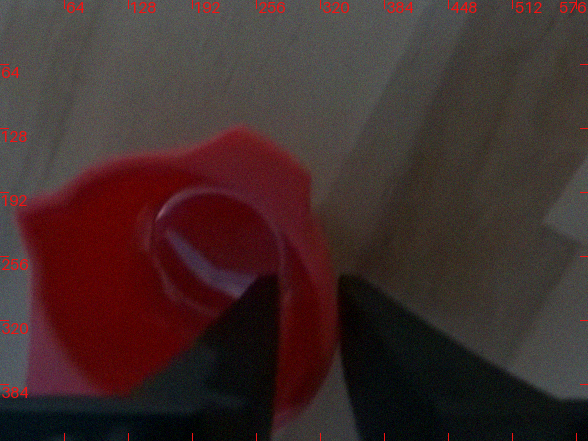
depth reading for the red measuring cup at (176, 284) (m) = 0.12
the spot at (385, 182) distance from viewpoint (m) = 0.11
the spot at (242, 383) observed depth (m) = 0.06
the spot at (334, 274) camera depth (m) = 0.12
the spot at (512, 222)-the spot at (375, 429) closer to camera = spot at (375, 429)
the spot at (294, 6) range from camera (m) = 0.11
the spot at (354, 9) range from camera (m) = 0.10
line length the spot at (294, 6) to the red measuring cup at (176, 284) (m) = 0.07
